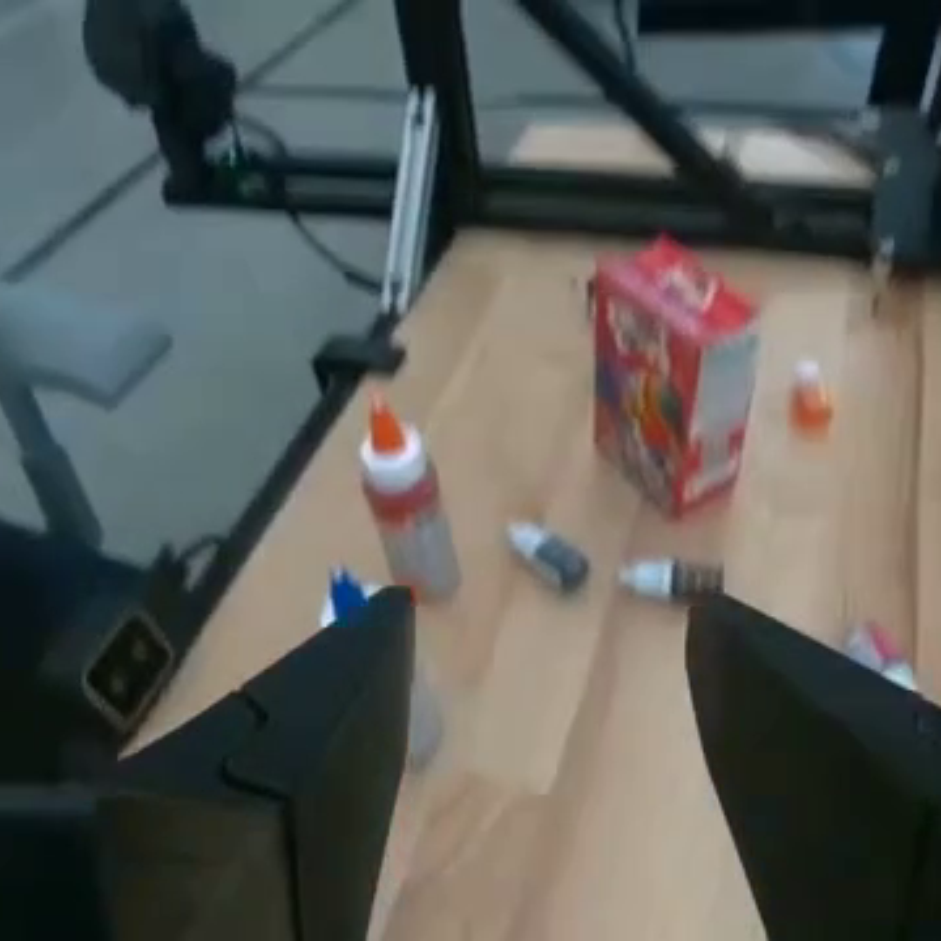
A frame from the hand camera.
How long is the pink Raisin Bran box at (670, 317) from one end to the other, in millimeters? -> 135
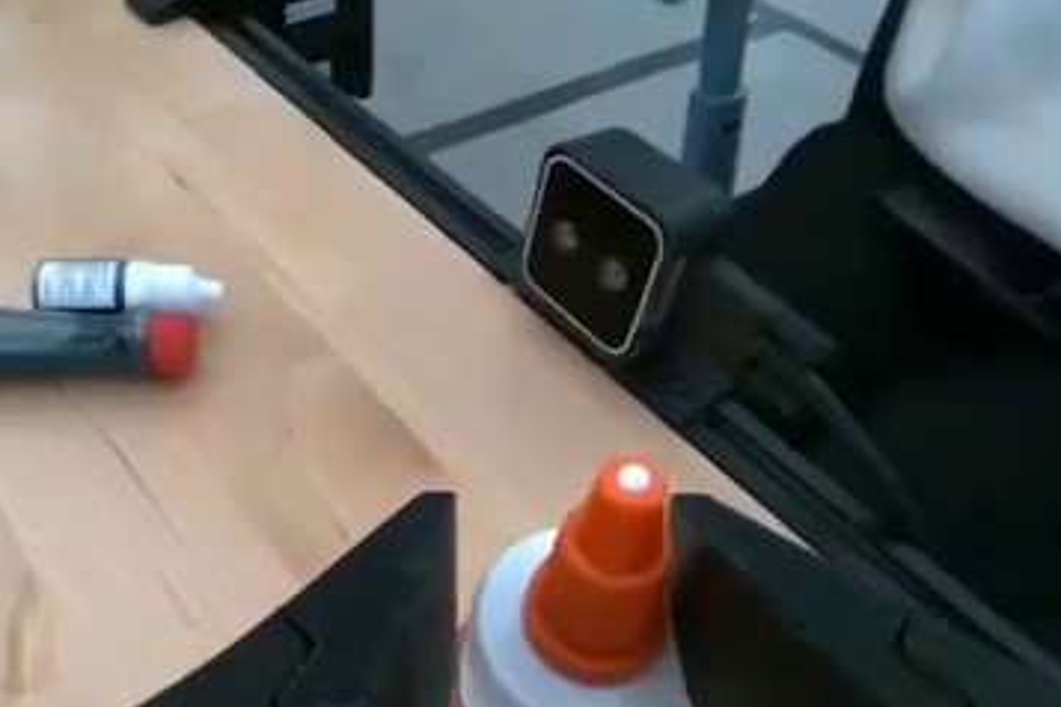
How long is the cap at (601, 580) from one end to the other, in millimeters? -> 23
